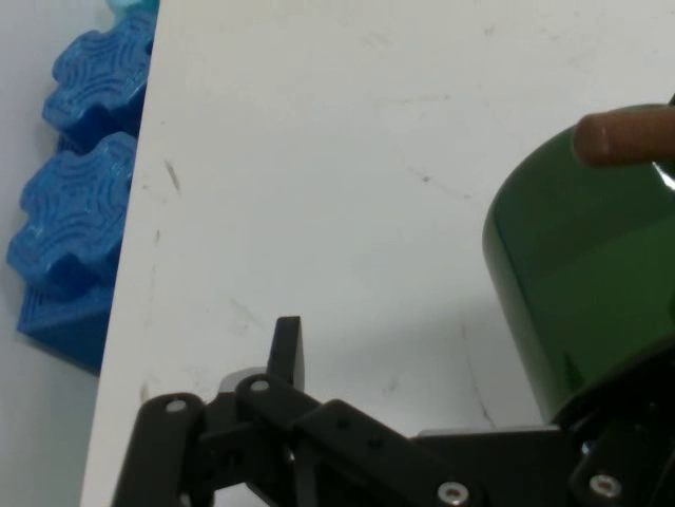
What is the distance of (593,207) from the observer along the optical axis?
0.152 m

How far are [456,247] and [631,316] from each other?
7.00 inches

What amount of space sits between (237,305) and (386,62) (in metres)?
0.178

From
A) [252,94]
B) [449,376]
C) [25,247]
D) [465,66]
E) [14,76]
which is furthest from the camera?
[14,76]

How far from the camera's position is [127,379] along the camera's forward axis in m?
0.346

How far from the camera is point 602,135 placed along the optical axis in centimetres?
11.2

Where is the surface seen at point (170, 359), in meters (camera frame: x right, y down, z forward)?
(-0.089, 0.057, 0.342)

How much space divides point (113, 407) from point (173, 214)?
12.2 cm

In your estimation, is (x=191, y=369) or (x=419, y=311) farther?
(x=191, y=369)

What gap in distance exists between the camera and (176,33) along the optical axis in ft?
1.643

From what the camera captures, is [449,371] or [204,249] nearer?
[449,371]

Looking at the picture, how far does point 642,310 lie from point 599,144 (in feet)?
0.130

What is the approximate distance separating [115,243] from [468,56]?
0.268 metres

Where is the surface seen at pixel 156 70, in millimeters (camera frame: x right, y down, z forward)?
(-137, -138, 485)

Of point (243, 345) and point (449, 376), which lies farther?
point (243, 345)

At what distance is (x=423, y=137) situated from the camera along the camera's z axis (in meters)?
0.356

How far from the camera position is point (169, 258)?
381 millimetres

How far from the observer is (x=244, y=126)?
417 millimetres

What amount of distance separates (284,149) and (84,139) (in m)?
0.248

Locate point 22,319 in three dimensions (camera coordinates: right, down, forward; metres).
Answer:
(-0.245, 0.052, 0.500)

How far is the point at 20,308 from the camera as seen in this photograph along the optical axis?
0.519 m

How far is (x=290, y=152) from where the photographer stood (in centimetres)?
38.8

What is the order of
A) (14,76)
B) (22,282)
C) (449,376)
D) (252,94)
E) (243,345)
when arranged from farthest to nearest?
1. (14,76)
2. (22,282)
3. (252,94)
4. (243,345)
5. (449,376)
